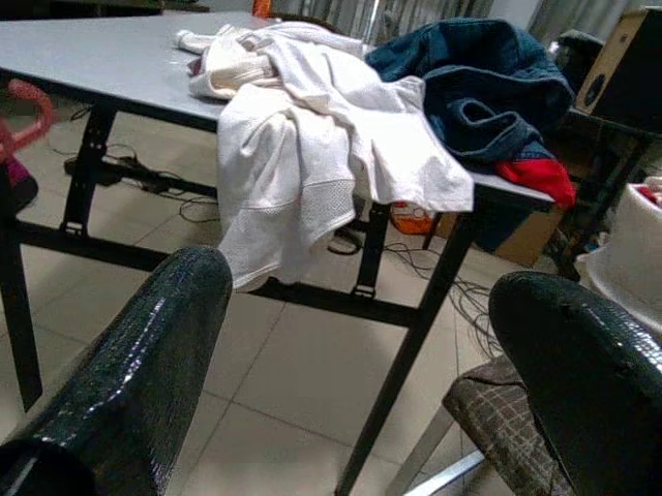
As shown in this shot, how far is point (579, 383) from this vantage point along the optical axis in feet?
0.24

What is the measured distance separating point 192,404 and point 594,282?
0.65 m

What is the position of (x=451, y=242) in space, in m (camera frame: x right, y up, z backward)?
(0.176, 0.006, -0.606)

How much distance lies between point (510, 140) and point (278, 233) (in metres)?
0.29

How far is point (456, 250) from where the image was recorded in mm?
605

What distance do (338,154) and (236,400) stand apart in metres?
0.79

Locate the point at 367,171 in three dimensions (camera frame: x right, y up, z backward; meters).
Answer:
(0.039, 0.079, -0.434)

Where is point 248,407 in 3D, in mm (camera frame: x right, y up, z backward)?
(-199, -391, -1016)

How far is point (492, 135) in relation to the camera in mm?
493

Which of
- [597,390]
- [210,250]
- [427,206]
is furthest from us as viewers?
[427,206]

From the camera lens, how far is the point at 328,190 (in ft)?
1.41

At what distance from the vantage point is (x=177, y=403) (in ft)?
0.24

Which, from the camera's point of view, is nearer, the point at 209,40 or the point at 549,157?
the point at 549,157

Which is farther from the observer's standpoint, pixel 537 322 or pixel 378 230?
pixel 378 230

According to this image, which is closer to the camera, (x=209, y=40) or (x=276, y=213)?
(x=276, y=213)

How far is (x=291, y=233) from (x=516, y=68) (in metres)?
0.36

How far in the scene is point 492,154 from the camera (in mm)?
494

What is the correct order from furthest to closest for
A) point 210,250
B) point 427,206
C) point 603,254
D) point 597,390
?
point 603,254 > point 427,206 > point 210,250 > point 597,390

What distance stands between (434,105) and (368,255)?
25.5cm

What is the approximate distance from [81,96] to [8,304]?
1.411ft

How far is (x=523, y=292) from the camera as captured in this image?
90mm

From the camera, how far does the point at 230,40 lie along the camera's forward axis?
0.57m

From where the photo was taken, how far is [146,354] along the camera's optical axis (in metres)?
0.06
